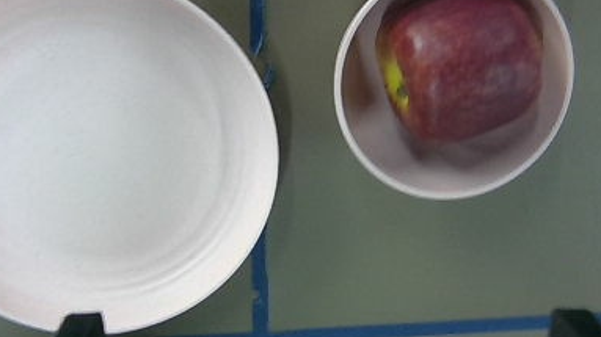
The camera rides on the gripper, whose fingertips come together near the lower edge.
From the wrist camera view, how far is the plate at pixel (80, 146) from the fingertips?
approx. 26.8 cm

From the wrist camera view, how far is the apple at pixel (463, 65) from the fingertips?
approx. 21.0 cm

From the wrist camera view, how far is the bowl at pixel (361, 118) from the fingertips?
approx. 23.0 cm

